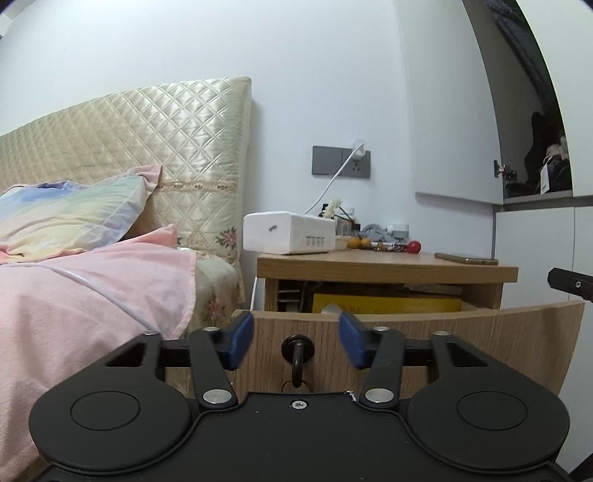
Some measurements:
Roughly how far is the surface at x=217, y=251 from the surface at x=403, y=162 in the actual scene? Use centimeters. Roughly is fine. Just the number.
59
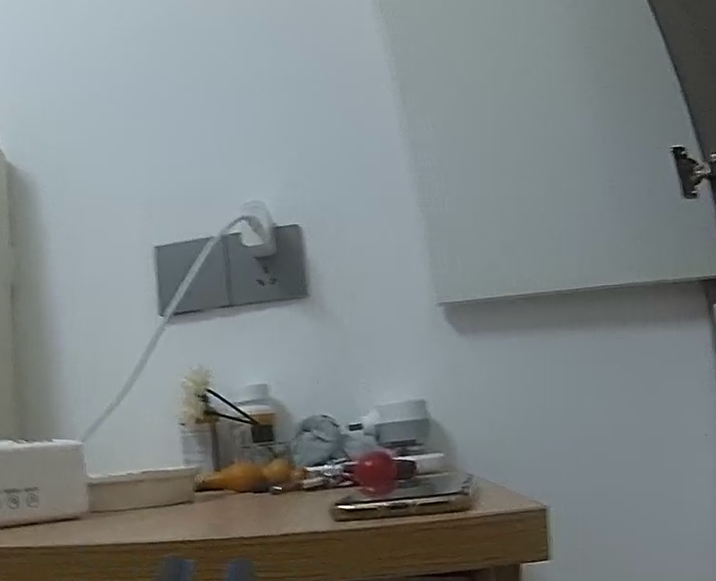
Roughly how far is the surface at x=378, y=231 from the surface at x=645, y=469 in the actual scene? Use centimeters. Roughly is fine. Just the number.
40
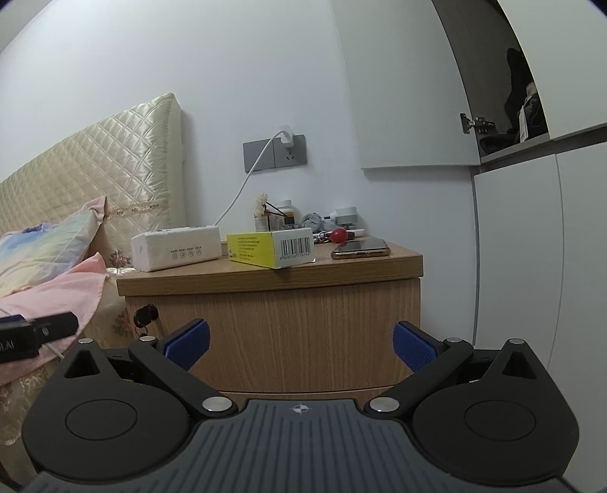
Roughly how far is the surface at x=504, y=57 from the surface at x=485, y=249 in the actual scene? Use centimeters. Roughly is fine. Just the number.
65
